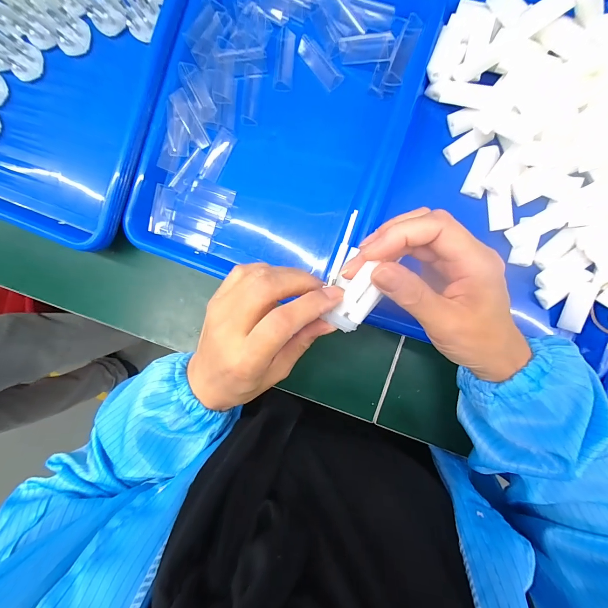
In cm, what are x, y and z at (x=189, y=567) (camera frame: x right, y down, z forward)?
(-5.3, 12.1, 13.7)

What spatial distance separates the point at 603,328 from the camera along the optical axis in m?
0.271

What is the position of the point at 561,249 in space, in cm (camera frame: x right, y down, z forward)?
(24.2, -5.1, 28.1)

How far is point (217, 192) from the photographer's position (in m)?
0.339

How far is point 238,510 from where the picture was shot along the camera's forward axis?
0.544ft

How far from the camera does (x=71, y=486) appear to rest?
9.76 inches

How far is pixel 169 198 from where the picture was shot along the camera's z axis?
0.335 m

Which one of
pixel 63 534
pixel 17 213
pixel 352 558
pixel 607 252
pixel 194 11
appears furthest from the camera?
pixel 17 213

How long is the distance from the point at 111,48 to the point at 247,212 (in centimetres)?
23.7

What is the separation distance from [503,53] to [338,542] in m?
0.404

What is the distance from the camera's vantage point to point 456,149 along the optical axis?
29.3 centimetres

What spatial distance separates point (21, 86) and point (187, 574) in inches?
20.45

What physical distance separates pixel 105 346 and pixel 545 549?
0.977 m

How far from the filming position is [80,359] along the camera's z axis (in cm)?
79.1

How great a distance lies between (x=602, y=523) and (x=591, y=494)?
2.6 cm

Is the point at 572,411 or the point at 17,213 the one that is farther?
the point at 17,213

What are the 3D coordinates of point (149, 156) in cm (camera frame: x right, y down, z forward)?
(-16.8, -16.1, 32.6)

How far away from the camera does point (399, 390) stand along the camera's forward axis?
323mm

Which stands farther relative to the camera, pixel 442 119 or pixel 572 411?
pixel 442 119

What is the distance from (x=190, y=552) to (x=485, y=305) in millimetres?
207

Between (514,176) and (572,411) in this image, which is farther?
(514,176)

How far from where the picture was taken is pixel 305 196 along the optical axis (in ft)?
1.093

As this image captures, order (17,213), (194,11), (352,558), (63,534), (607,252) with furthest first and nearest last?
(17,213) → (194,11) → (607,252) → (63,534) → (352,558)
